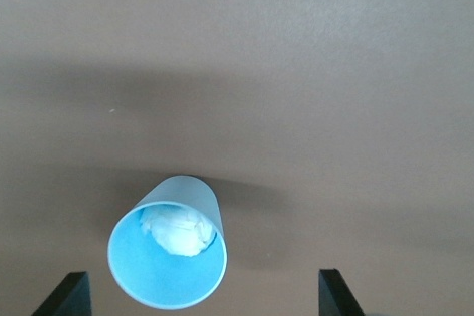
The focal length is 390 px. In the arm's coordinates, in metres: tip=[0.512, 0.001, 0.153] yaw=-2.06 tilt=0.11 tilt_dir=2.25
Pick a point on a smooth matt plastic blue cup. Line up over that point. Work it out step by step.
Smooth matt plastic blue cup: pixel (163, 280)
Spot straight below the gripper: (224, 167)
Gap right in the picture ≈ -0.042 m
Gap up in the picture ≈ -0.068 m
Picture right, in the arm's axes = (cos(yaw), sin(yaw)) = (cos(-2.06), sin(-2.06)) = (-0.470, -0.883)
Picture up, in the arm's axes = (-sin(yaw), cos(yaw)) = (0.883, -0.470)
Move = gap right × picture right + gap up × picture up = -0.042 × (-0.470, -0.883) + (-0.068) × (0.883, -0.470) = (-0.040, 0.069) m
Target = tip + move = (0.512, 0.001) + (-0.040, 0.069) = (0.472, 0.070) m
Length of the move = √((-0.040)² + 0.069²) = 0.080 m
Lined up already (within 0.02 m)? 0.080 ≥ 0.02, so no
